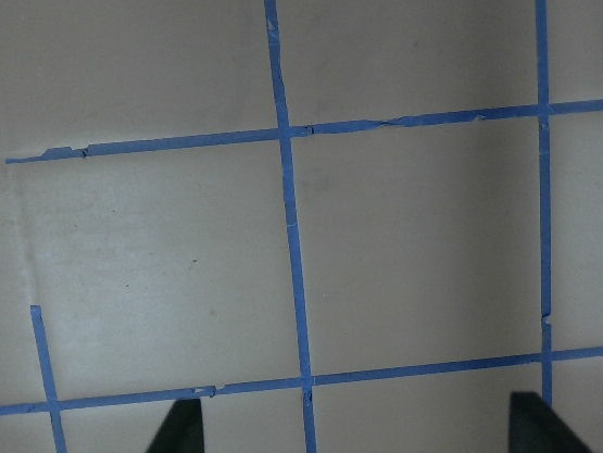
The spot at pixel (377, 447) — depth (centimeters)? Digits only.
51.1

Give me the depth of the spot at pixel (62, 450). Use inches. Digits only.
20.0

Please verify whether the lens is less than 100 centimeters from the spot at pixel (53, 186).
yes

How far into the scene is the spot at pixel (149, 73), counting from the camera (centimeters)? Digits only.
45.1

